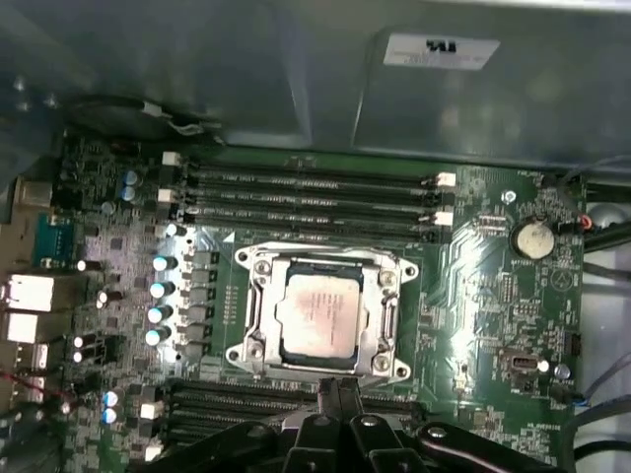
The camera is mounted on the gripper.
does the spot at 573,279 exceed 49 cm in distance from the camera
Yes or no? no
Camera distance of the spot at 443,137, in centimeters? The spot at 443,137 sits about 19.0 cm away.
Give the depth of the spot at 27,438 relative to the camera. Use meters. The spot at 27,438 sits about 0.212 m away.
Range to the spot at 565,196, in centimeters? 20.4 cm or so.
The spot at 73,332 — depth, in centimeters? 22.5 cm from the camera.
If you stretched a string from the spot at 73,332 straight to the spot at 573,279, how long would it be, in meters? It comes to 0.288 m.
